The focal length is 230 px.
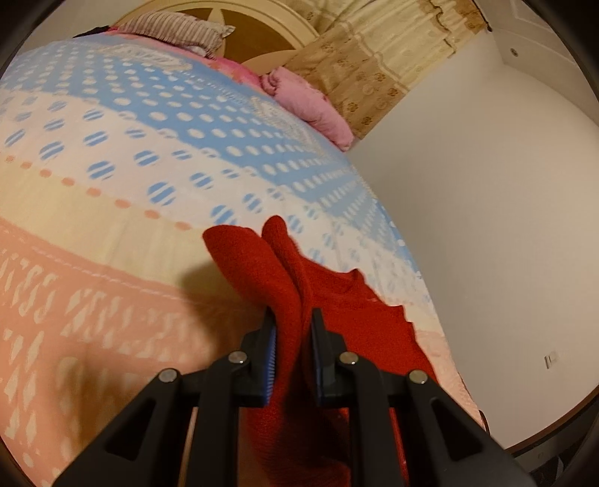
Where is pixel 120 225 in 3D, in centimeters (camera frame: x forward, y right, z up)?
(14.8, -14.1, 2.4)

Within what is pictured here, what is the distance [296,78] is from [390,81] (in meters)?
0.741

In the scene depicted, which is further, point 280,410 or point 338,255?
point 338,255

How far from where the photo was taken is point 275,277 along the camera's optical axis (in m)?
0.126

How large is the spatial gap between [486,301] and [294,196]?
143.5 centimetres

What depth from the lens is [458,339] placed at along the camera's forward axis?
112.5cm

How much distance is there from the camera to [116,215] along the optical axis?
14.9 centimetres

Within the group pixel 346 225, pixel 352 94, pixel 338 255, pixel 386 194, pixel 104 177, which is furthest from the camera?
pixel 386 194

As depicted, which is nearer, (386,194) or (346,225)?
(346,225)

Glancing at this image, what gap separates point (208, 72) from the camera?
597 mm

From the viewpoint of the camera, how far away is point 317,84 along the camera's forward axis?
1.201 meters

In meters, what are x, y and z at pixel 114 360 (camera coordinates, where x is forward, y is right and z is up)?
(0.097, -0.109, -0.065)

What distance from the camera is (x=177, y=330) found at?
0.140m

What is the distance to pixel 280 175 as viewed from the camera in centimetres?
40.4

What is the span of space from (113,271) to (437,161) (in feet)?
6.260

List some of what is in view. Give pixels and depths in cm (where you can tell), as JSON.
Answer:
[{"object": "white wall", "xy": [487, 224], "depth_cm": 110.3}, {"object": "red sweater", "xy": [284, 277], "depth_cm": 12.7}, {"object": "striped pillow", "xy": [175, 30]}, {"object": "pink folded blanket", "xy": [310, 104], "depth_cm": 94.3}, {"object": "bedspread", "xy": [111, 187], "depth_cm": 15.5}]

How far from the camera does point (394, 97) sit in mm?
1321

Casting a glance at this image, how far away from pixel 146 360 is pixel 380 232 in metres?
0.639
